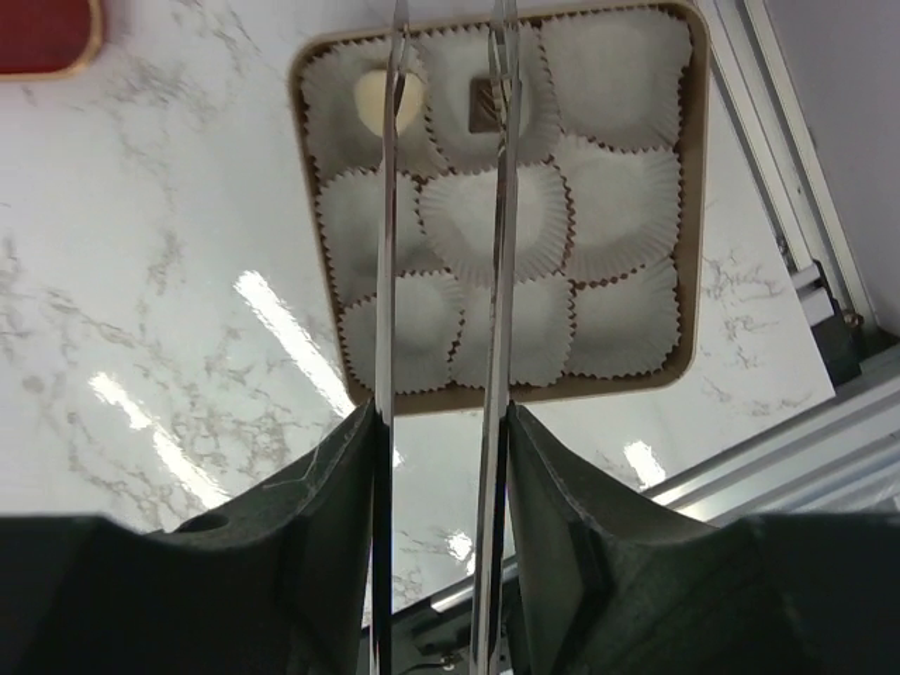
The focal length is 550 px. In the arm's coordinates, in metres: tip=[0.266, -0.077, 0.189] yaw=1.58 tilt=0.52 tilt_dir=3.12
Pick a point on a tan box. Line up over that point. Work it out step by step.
Tan box: pixel (457, 397)
Where the gripper would land: (437, 280)
Gap right in the image ~ 0.010 m
Gap up in the image ~ -0.063 m
Image right, in the arm's axes = (cos(yaw), sin(yaw)) = (cos(1.58), sin(1.58)) = (-0.009, 1.000)
Image up, in the arm's axes = (-sin(yaw), cos(yaw)) = (-1.000, -0.009)
Move = gap right * image right + gap up * image up = 0.010 * (-0.009, 1.000) + (-0.063) * (-1.000, -0.009) = (0.063, 0.011) m
New position = tip + move = (0.266, -0.077) + (0.063, 0.011) = (0.329, -0.066) m
Length of the move = sqrt(0.063**2 + 0.011**2) = 0.064 m
Lined up before the move (within 0.02 m)? 0.064 >= 0.02, so no
